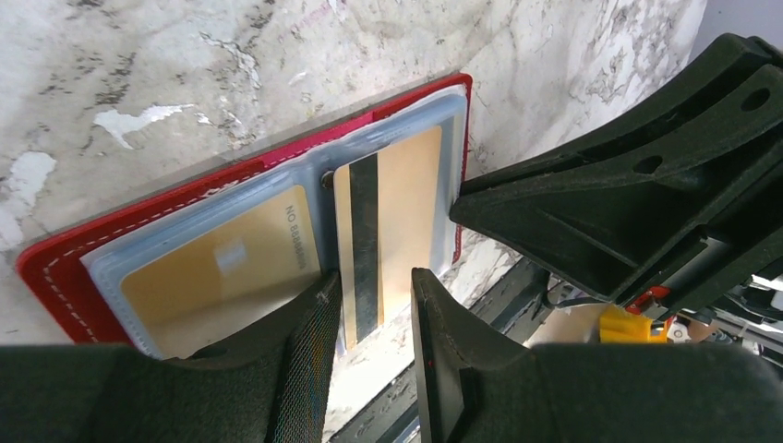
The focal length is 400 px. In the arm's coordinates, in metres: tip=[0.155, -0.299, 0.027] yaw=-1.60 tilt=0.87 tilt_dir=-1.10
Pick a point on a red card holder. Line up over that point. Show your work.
Red card holder: pixel (53, 271)
Where the gripper would land: (361, 268)
Gap right in the image ≈ -0.083 m
Gap up in the image ≈ 0.037 m
Image right, in the arm's axes = (cos(yaw), sin(yaw)) = (cos(-1.60), sin(-1.60)) = (-0.029, -1.000)
Image up, in the arm's axes = (-sin(yaw), cos(yaw)) = (1.000, -0.029)
Move = gap right × image right + gap up × image up = -0.083 × (-0.029, -1.000) + 0.037 × (1.000, -0.029) = (0.039, 0.082) m
Target = tip + move = (0.155, -0.299) + (0.039, 0.082) = (0.194, -0.217) m
Length of the move = √(0.039² + 0.082²) = 0.091 m
Lined up to begin with (within 0.02 m)? 0.091 ≥ 0.02, so no
